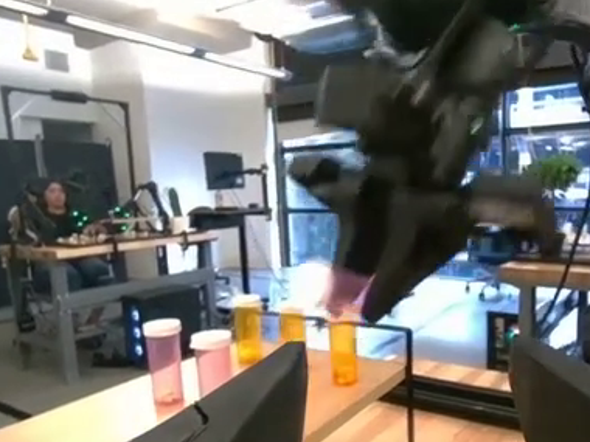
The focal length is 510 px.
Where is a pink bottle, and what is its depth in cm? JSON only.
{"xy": [160, 331], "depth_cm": 37.1}
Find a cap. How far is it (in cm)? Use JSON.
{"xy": [208, 340], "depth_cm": 33.7}
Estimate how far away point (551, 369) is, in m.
0.087
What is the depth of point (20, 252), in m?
3.105
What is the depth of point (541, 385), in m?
0.090
